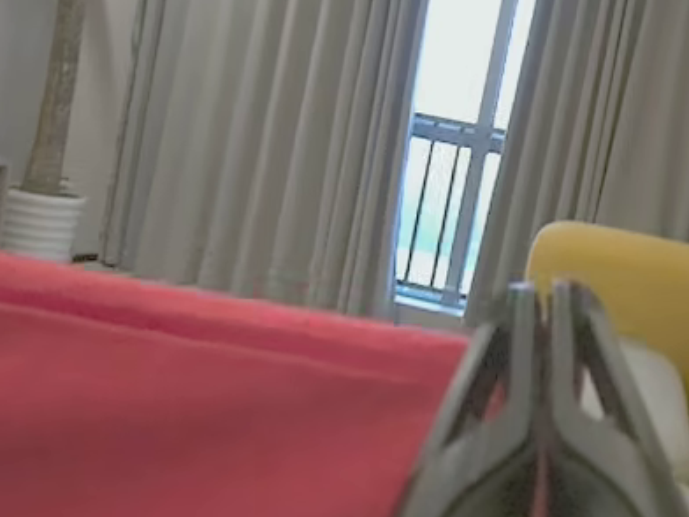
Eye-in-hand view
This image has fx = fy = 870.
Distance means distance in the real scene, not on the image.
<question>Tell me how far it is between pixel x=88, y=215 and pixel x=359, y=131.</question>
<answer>around 3.9 ft</answer>
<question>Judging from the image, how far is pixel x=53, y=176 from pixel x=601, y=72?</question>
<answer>around 7.1 ft</answer>
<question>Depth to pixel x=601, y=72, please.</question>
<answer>around 11.2 ft</answer>
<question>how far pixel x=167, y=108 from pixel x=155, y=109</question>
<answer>around 0.2 ft</answer>
